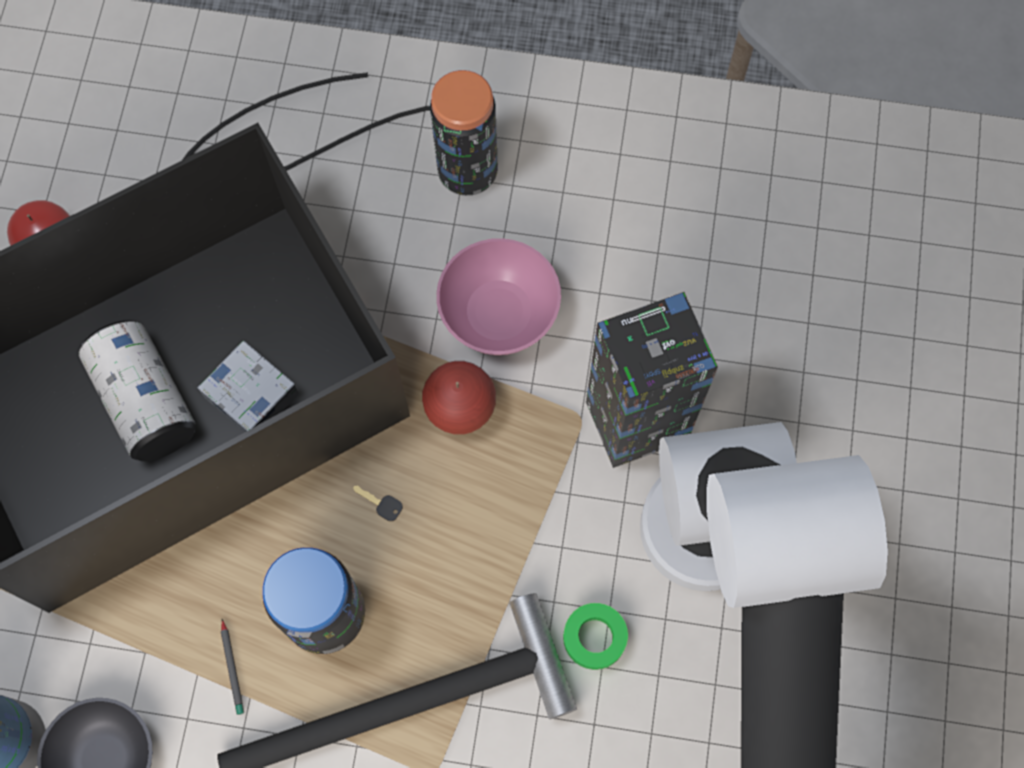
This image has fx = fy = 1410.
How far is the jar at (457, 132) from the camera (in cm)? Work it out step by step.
True size ≈ 5.9 cm
Endpoints: (433, 134), (496, 131)
Size in the image = √((496 - 433)² + (134 - 131)²) = 63 px
Distance = focal length × true size / size in the image = 1410 × 5.9 / 63 = 132.0 cm
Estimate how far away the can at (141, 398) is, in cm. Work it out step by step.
True size ≈ 13.3 cm
Endpoints: (104, 326), (169, 453)
Size in the image = √((169 - 104)² + (453 - 326)²) = 143 px
Distance = focal length × true size / size in the image = 1410 × 13.3 / 143 = 131.1 cm
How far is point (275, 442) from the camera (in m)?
1.222
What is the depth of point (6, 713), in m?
1.178
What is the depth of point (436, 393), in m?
1.302
